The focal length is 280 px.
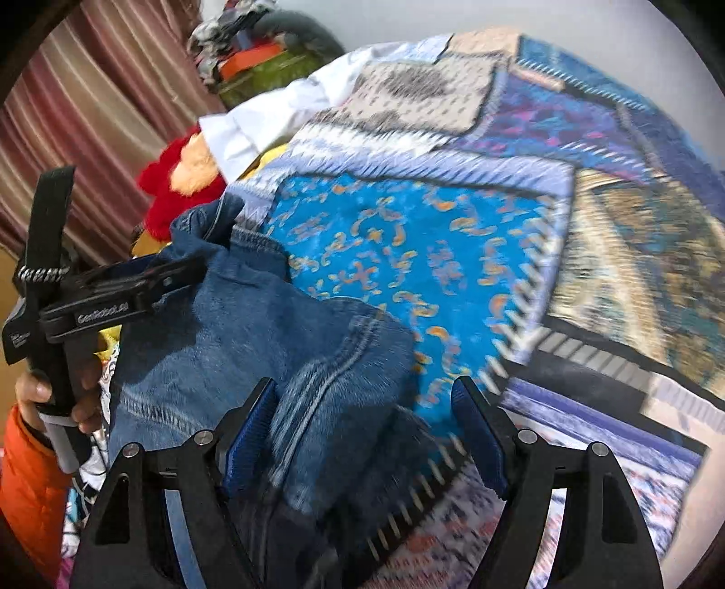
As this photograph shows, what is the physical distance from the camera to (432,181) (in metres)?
0.189

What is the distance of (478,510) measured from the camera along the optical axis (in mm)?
106

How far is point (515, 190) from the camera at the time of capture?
15.3cm

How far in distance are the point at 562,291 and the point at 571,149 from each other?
0.134 meters

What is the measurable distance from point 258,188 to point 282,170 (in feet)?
0.114

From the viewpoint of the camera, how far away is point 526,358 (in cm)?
13.0

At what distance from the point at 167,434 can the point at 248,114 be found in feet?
1.729

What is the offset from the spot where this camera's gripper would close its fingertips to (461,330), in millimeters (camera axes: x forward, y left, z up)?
(27, -55, 22)

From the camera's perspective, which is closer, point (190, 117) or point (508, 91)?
point (508, 91)

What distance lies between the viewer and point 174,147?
15.56 inches

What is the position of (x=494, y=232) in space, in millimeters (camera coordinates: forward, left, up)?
(160, -82, 47)

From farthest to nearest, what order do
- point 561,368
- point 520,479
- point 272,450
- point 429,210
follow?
point 429,210 > point 561,368 > point 272,450 > point 520,479

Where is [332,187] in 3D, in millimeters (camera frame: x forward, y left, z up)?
(238, 30, 109)

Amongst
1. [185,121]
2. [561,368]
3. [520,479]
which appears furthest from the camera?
[185,121]

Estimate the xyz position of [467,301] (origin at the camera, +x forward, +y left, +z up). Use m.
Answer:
(0.161, -0.062, 0.003)

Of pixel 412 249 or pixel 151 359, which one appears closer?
pixel 151 359

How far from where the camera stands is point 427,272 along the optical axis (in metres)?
0.184

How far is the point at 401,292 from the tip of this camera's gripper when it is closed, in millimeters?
78

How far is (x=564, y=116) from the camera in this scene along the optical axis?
229 millimetres

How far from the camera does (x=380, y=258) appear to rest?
208 mm

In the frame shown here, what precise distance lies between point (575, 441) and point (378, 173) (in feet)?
0.784

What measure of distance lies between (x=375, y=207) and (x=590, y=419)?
207 millimetres

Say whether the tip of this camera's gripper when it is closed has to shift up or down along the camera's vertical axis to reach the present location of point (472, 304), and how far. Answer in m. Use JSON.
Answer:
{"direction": "up", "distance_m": 0.038}

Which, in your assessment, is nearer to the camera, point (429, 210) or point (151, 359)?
point (151, 359)

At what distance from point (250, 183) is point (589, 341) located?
336 mm

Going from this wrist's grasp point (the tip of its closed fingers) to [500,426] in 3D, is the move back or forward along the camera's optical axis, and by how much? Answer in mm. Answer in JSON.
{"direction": "back", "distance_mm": 53}

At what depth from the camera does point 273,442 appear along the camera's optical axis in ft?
0.300
